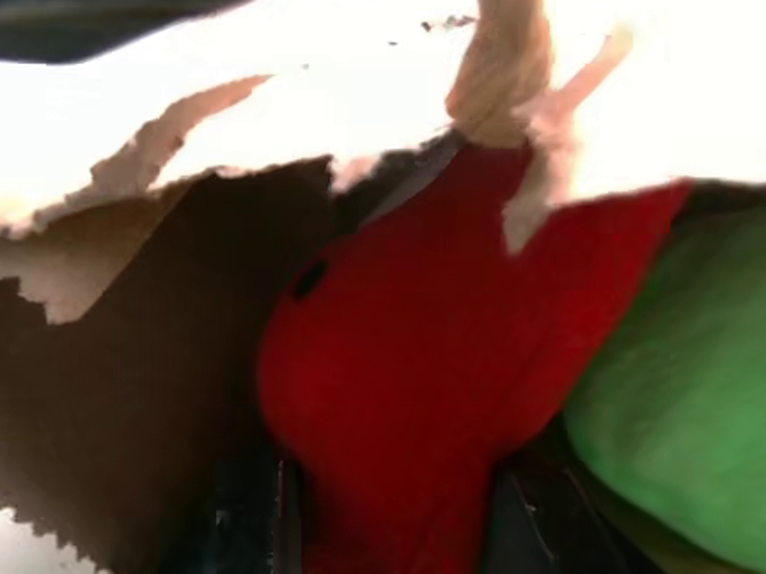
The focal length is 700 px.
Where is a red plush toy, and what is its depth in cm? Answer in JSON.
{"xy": [422, 353], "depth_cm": 7.2}
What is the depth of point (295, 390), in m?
0.077
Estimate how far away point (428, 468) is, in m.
0.076
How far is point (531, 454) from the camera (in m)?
0.080
